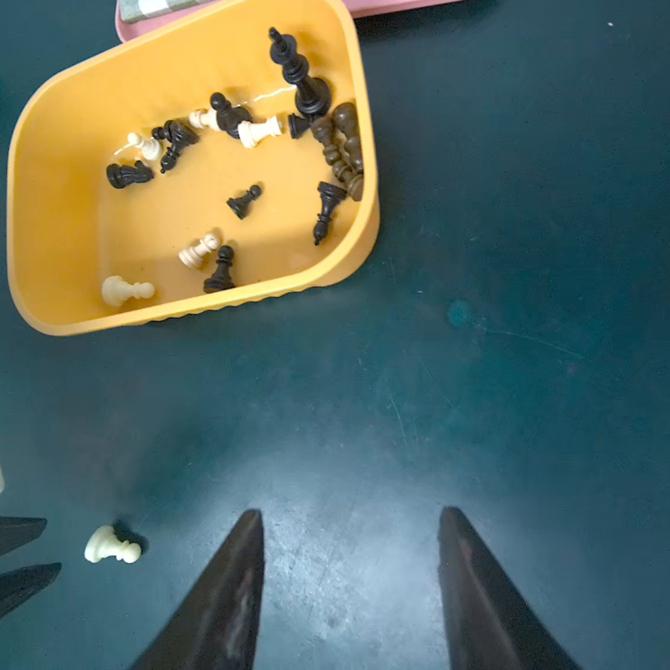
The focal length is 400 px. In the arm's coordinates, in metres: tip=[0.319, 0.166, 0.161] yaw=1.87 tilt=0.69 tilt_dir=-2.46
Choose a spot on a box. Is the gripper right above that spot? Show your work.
Box: at (60, 226)
Where the gripper would land: (414, 444)
Offset right in the picture: about -0.243 m
Offset up in the picture: about 0.137 m
Picture right, in the arm's axes = (cos(yaw), sin(yaw)) = (cos(1.87), sin(1.87)) = (-0.295, 0.956)
Picture up, in the arm's axes = (-sin(yaw), cos(yaw)) = (-0.956, -0.295)
Move = offset right * picture right + offset up * picture up = -0.243 * (-0.295, 0.956) + 0.137 * (-0.956, -0.295) = (-0.059, -0.273) m
New position = tip + move = (0.319, 0.166) + (-0.059, -0.273) = (0.260, -0.107) m
Length of the move = sqrt((-0.059)^2 + (-0.273)^2) = 0.279 m
Lined up (within 0.02 m)? 0.279 >= 0.02, so no
